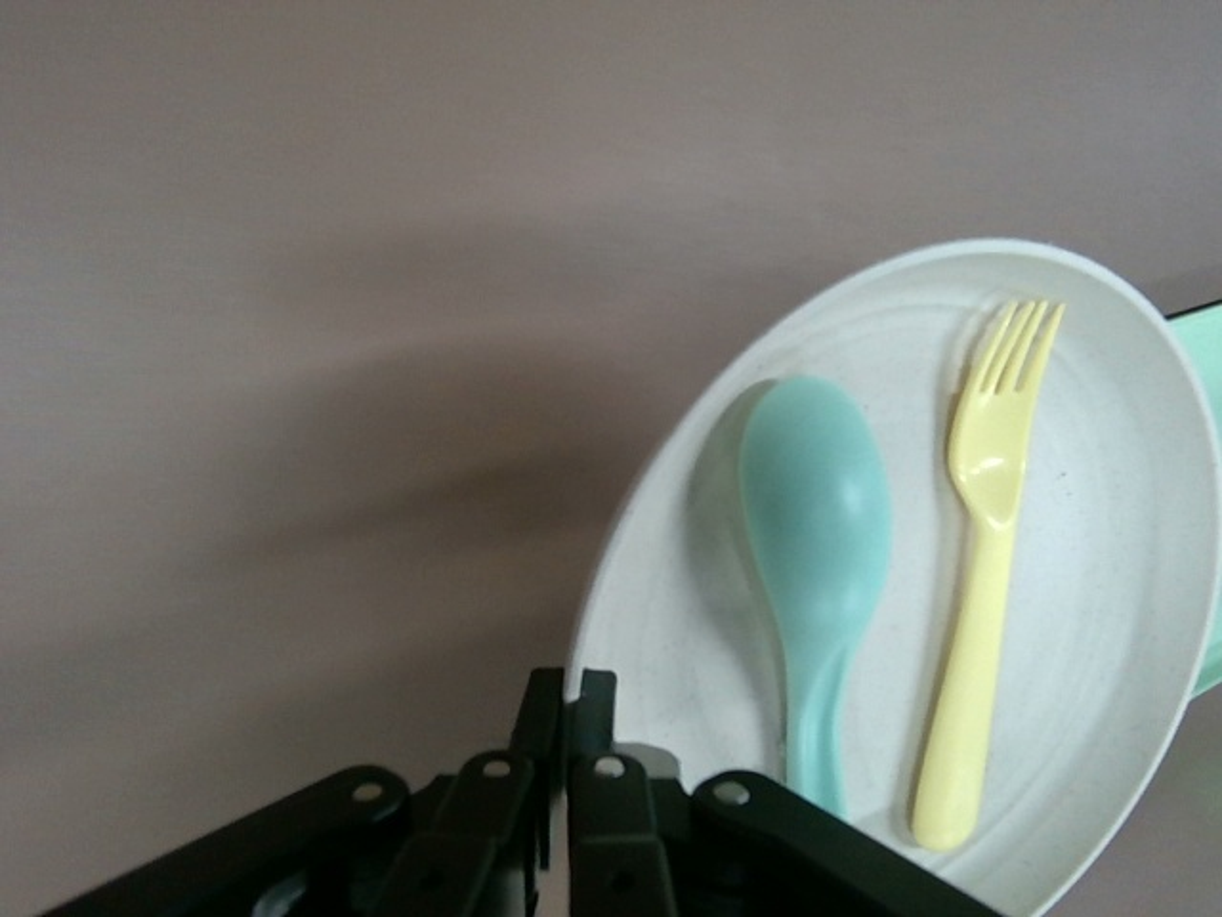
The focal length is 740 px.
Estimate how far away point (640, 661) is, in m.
0.162
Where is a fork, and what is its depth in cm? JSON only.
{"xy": [990, 428], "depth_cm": 18.8}
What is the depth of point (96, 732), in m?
0.237
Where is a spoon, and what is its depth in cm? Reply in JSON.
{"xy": [812, 478], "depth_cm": 15.8}
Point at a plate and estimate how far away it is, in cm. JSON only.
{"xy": [1114, 583], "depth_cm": 21.9}
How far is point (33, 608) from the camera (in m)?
0.224
